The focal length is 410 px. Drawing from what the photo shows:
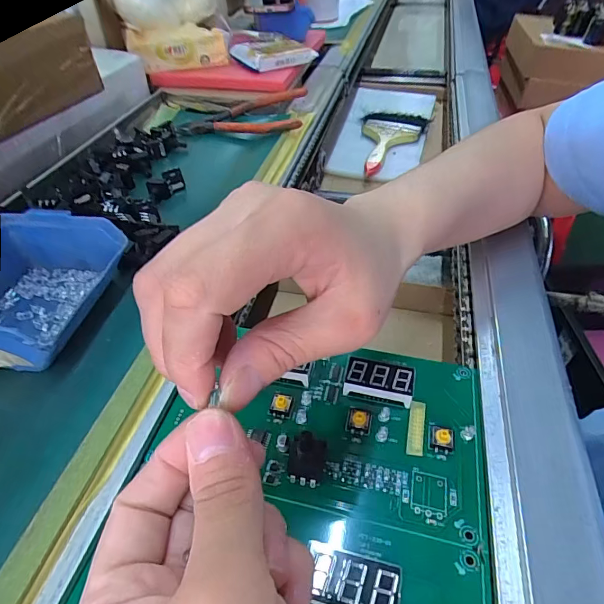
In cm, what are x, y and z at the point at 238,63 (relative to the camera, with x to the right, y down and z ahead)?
(-9.2, -34.9, 60.5)

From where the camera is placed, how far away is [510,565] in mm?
172

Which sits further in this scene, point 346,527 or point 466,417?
point 466,417

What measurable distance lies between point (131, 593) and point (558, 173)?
31.3cm

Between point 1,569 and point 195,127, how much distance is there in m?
0.462

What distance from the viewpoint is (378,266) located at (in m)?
0.154

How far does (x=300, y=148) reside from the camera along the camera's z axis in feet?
1.545

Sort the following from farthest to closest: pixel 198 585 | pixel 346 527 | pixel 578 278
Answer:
pixel 578 278 > pixel 346 527 > pixel 198 585

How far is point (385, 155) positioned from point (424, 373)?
0.487 metres

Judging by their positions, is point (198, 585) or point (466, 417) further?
point (466, 417)

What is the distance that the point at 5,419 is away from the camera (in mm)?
223

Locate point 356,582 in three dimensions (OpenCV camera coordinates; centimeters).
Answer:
(2.2, 11.1, 16.5)

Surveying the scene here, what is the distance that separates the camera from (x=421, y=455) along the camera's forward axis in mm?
212

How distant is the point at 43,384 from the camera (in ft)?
0.790

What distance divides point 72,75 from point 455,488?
1.589 feet

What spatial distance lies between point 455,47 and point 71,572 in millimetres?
2419

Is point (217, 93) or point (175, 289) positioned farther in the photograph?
point (217, 93)

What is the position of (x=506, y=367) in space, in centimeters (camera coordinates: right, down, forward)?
(12.0, 3.8, 24.3)

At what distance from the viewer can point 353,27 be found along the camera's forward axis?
3.063 feet

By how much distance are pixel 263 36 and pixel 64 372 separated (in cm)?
53.3

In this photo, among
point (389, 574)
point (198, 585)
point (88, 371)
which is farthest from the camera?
point (88, 371)

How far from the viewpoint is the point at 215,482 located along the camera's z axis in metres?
0.118

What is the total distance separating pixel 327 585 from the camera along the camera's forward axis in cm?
16.4
